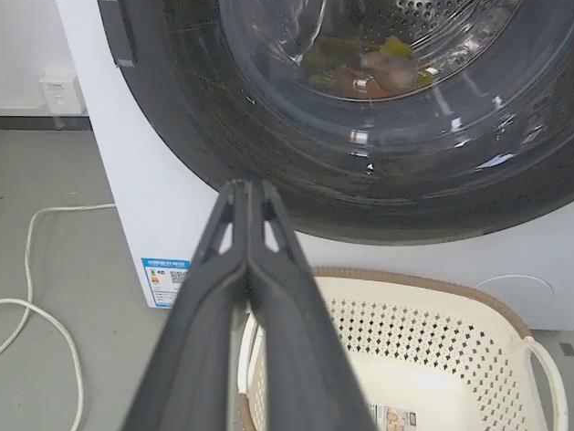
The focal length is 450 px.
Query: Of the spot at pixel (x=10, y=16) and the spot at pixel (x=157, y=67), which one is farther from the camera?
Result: the spot at pixel (x=10, y=16)
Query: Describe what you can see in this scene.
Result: A white front-loading washing machine with a dark-rimmed door stands on a grey floor, with some colourful items visible inside it. A cream basket with small holes sits in front of it, and a white cable lies on the floor to the left. Dark gripper fingers reach in from the bottom of the view.
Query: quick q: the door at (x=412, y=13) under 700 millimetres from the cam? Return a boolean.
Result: true
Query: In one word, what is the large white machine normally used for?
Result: Laundry
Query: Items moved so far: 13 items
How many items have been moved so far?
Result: 13 items
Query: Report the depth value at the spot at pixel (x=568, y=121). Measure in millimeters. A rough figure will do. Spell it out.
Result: three hundred ninety millimetres
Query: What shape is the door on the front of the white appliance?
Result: The door is round.
